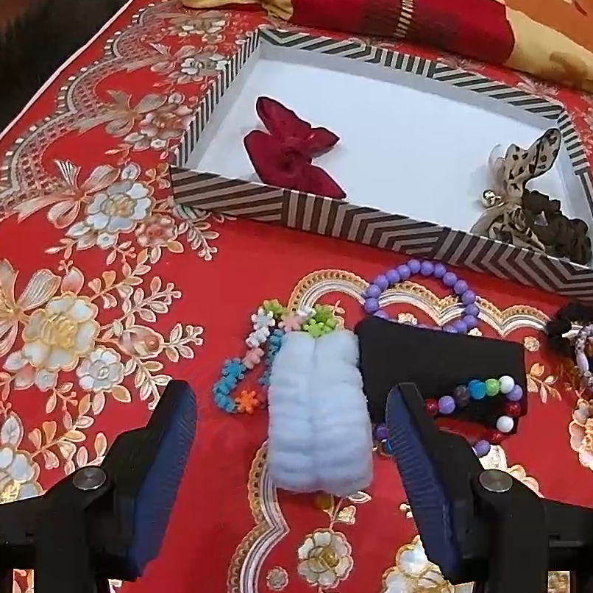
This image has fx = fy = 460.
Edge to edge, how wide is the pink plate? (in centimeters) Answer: I don't see a pink plate.
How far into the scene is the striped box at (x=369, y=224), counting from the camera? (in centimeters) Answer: From the lens, the striped box at (x=369, y=224) is about 28.0 centimetres away.
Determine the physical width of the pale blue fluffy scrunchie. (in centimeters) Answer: To fit around the pale blue fluffy scrunchie, the fingers should spread 4.6 centimetres.
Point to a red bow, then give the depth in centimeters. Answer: (x=290, y=157), 30.6 centimetres
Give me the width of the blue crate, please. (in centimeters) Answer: I don't see any blue crate in this image.
